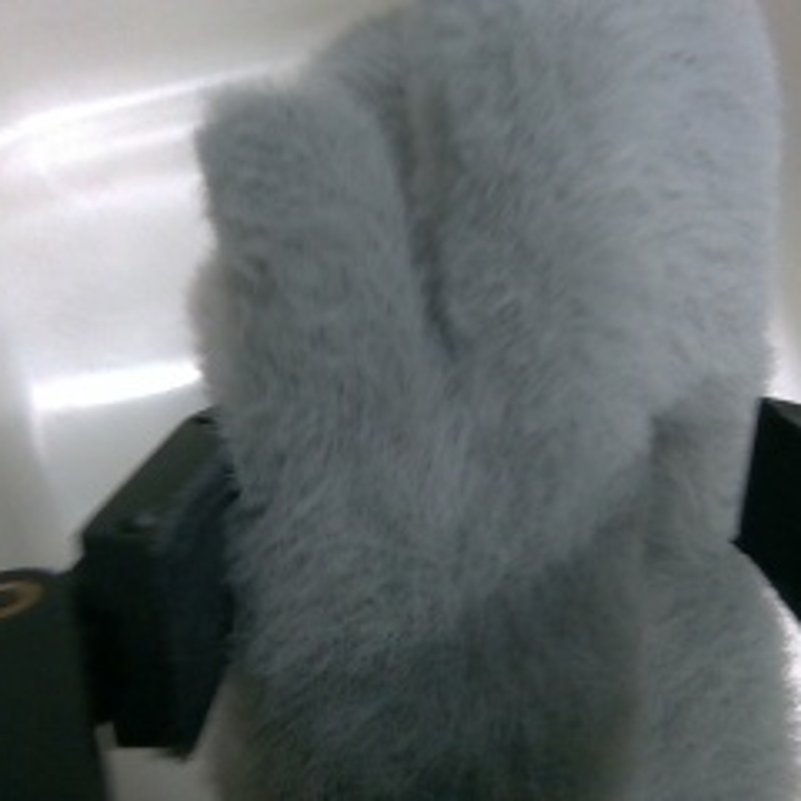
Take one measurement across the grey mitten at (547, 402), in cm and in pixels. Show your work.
Actual size ≈ 6.9 cm
Opposite edges: (219, 416), (759, 394)
Apparent size = √((759 − 219)² + (416 − 394)²) = 540 px
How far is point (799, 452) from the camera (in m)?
0.09
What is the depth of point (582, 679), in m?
0.09
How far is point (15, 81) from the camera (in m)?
0.16
